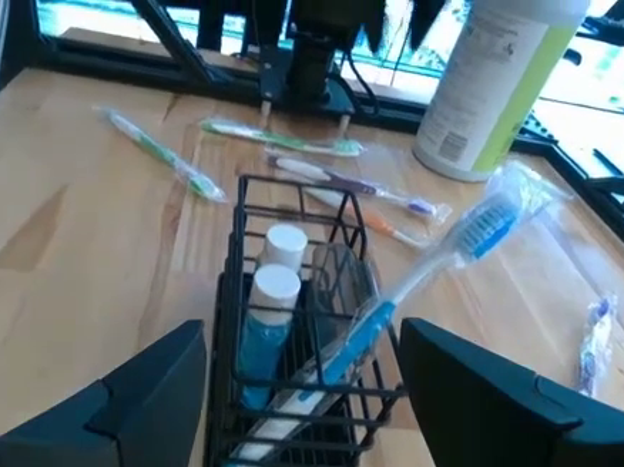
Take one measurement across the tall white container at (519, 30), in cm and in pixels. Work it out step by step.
Real size ≈ 10.4 cm
Opposite edges: (454, 52), (535, 99)
Size in pixels = √((535 - 454)² + (99 - 52)²) = 94 px
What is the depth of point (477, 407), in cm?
7.4
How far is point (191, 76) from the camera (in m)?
0.610
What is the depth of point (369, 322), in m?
0.205
